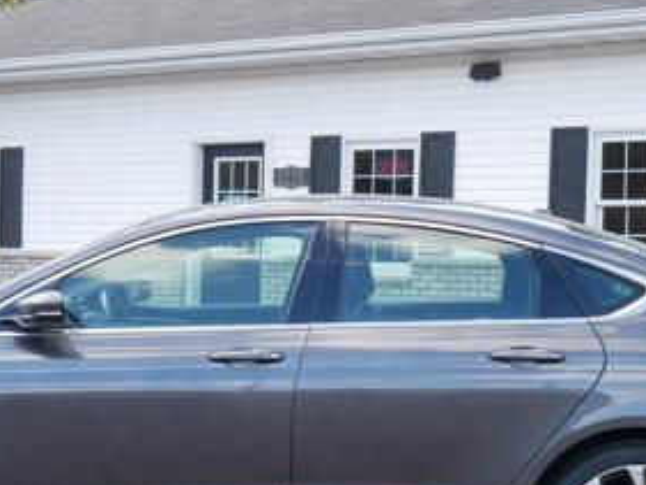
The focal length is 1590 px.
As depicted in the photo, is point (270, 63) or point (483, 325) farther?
point (270, 63)

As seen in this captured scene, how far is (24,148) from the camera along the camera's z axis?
19.8 meters

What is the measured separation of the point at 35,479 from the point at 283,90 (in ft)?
40.9

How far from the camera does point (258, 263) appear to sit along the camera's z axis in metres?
5.93

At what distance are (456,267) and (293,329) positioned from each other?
0.65m

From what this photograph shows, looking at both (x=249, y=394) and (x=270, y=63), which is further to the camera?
(x=270, y=63)

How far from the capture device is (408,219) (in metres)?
5.98

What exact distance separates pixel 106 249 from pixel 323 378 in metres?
0.98

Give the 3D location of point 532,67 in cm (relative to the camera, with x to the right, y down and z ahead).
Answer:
(210, -175, 1632)

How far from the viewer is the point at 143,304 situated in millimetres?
5911

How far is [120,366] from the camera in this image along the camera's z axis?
576cm

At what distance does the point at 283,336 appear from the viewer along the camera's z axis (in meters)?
5.78

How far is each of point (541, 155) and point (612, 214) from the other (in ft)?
3.17

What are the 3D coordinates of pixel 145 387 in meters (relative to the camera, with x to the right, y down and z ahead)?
(-0.64, 0.52, 5.72)

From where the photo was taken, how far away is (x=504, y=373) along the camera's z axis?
571cm

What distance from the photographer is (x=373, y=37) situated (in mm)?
16644

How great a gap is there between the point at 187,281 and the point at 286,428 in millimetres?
695

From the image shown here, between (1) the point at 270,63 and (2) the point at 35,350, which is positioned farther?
(1) the point at 270,63

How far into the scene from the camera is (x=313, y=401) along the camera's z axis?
5.68m

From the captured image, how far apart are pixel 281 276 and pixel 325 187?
11.6 metres

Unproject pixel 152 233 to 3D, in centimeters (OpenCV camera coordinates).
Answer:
(-64, -3, 599)
